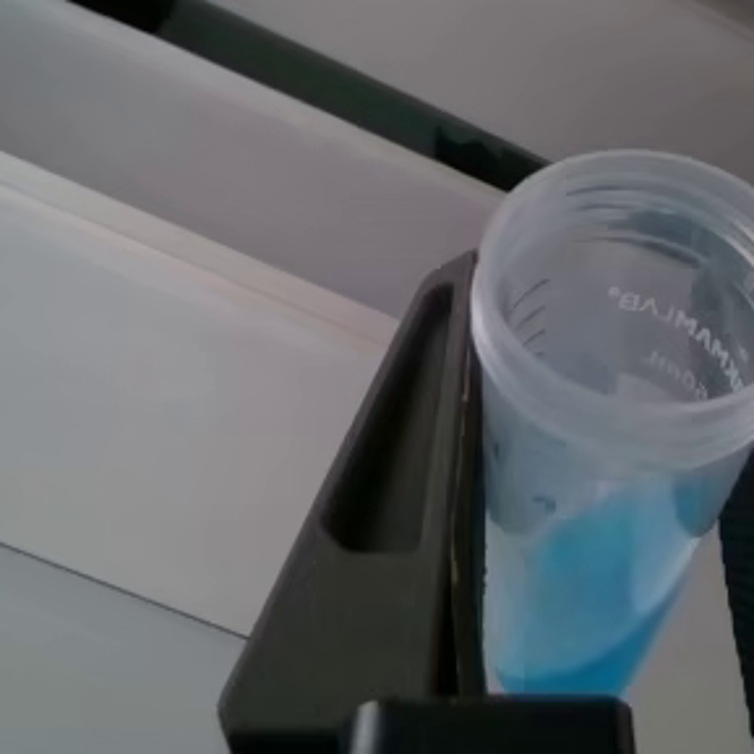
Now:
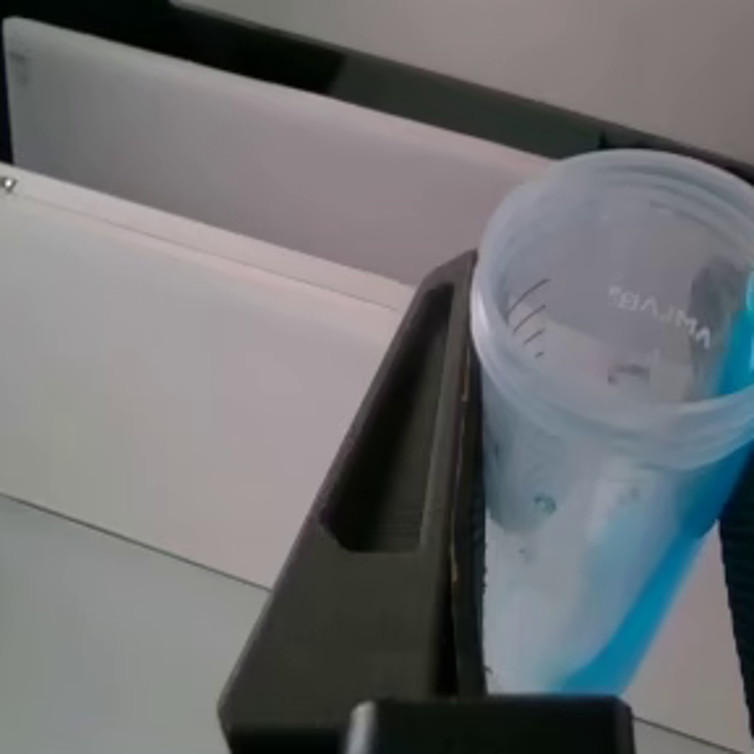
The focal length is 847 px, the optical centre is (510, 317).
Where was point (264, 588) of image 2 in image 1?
[32, 558]
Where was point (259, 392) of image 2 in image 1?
[53, 347]
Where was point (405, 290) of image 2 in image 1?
[231, 257]
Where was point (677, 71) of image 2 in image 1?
[524, 78]
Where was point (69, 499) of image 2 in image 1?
out of view
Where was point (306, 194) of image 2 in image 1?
[128, 141]
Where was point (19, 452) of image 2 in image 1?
out of view
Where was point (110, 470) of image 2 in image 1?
out of view
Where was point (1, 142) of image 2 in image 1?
out of view
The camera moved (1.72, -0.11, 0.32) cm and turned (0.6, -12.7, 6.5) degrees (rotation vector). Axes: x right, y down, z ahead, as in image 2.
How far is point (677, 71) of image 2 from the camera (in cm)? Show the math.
Same point in image 1: (524, 78)
Lens distortion: small
Corrected for the turn = (524, 78) rotated by (-0.6, 12.7, -6.5) degrees = (687, 71)
Shift in x = 687 − 677 = 10 px
Pixels from centre = 687 − 510 = 177 px
Depth = (focal length × move right − pixels from centre × move ahead) ÷ shift = (847 × 1.72 − 177 × 0.32) ÷ 10 = (1456.84 − 56.64) ÷ 10 = 1400.2 ÷ 10 = 140.0 cm
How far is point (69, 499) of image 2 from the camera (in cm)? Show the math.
Same point in image 1: out of view, so can't triangulate
Estimated depth ≈ 108.3 cm
